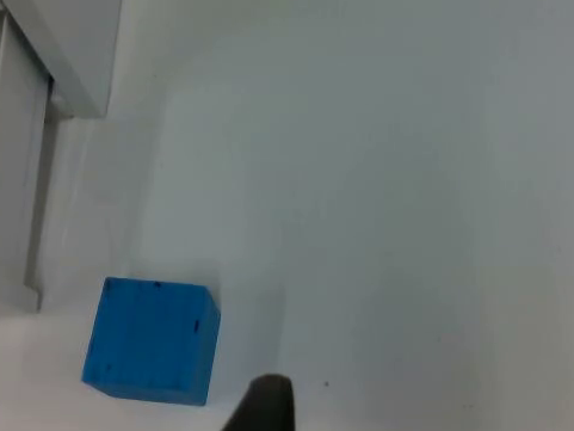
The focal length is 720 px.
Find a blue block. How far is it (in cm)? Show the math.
Location: (155, 328)
Endpoints: (92, 334), (215, 347)
Size in pixels = sqrt((215 - 92)^2 + (347 - 334)^2) = 124 px
Physical size ≈ 6.3 cm
Depth = focal length * physical size / size in pixels = 720 * 6.3 / 124 = 36.6 cm
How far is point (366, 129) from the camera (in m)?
0.441
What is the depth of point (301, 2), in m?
0.481
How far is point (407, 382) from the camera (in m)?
0.378
